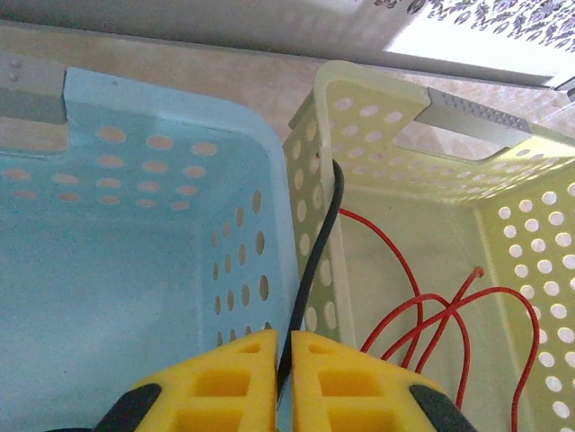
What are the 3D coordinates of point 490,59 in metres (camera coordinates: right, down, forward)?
(0.230, -0.175, 0.384)

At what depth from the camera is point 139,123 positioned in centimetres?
10.9

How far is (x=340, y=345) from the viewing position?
3.21 inches

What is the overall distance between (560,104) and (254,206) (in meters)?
0.496

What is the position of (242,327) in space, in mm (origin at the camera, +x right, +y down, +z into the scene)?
(-15, 41, 133)

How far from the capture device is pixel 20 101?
0.093 metres

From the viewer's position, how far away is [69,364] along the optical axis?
0.459 ft

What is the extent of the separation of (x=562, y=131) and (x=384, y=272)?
0.358 meters

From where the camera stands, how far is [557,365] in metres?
0.234

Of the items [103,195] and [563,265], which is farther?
[563,265]

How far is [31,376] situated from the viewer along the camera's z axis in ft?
0.439

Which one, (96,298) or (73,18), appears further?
(73,18)

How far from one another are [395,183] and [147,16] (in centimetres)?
19.6

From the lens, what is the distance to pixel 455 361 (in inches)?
8.91

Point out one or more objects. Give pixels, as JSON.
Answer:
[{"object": "thin black wire", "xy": [310, 270]}]

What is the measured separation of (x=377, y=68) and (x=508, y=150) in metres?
0.152

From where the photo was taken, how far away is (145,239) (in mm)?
167

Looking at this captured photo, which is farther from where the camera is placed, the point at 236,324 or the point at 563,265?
the point at 563,265
